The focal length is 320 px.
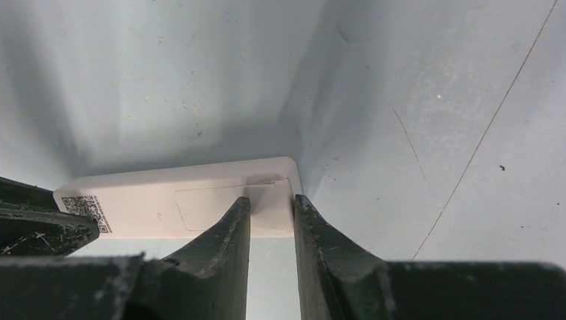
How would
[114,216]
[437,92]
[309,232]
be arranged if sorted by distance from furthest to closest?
[114,216] > [437,92] > [309,232]

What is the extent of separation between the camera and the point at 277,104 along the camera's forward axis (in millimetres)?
150

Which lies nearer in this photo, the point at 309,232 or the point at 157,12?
the point at 309,232

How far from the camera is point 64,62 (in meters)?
0.172

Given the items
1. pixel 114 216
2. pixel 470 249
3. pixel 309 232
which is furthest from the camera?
pixel 114 216

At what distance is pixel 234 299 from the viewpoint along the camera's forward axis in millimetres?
85

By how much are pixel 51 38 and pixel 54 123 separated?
2.02 inches

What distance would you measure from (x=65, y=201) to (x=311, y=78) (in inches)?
6.26

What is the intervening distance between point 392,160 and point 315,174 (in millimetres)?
37

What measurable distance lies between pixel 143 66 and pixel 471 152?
15.8 cm

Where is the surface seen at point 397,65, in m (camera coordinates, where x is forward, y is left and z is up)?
(0.131, -0.046, 0.038)

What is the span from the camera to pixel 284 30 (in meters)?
0.137

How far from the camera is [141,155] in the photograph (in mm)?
182

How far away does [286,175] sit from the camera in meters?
0.140

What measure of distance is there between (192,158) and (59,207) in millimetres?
91

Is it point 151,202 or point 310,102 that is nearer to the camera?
point 310,102

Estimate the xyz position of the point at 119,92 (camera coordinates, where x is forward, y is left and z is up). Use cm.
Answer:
(17.0, 8.8, 3.7)

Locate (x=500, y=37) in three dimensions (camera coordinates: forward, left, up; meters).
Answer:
(0.119, -0.079, 0.045)

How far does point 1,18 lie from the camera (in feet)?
0.564

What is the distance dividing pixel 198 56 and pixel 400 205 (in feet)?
0.391

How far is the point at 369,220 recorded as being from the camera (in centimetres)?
16.1

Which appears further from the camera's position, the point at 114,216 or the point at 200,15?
the point at 114,216

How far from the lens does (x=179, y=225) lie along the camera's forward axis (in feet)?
0.547
